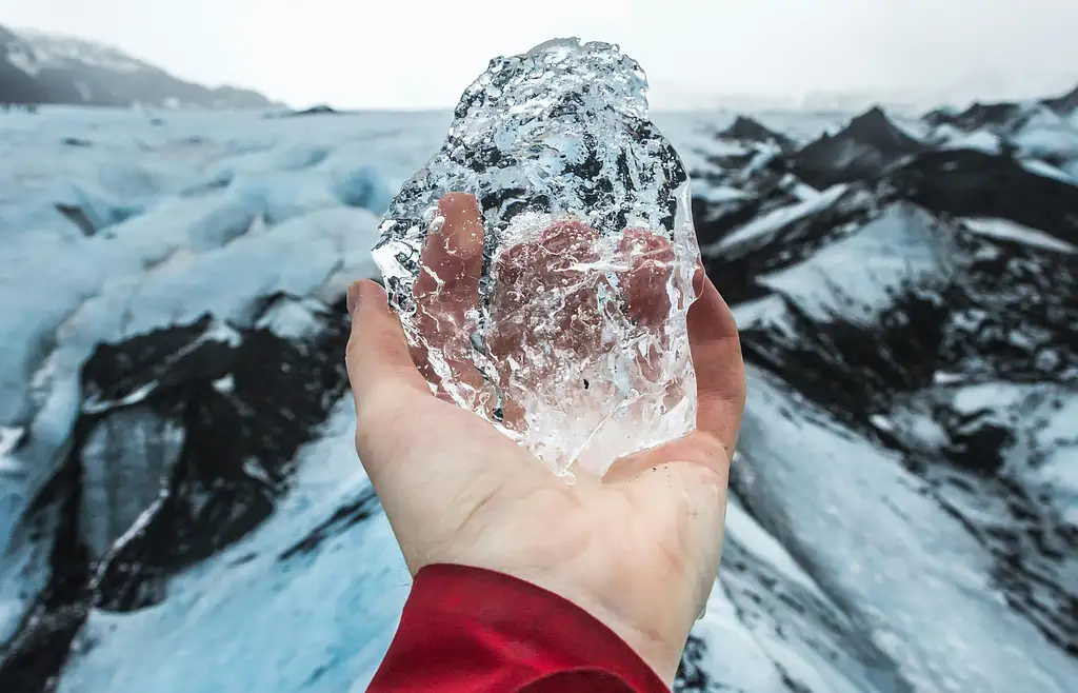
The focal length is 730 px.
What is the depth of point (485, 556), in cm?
17.6
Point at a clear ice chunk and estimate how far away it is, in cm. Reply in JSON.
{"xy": [552, 259], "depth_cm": 23.1}
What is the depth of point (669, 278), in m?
0.23
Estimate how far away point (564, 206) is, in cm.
24.0
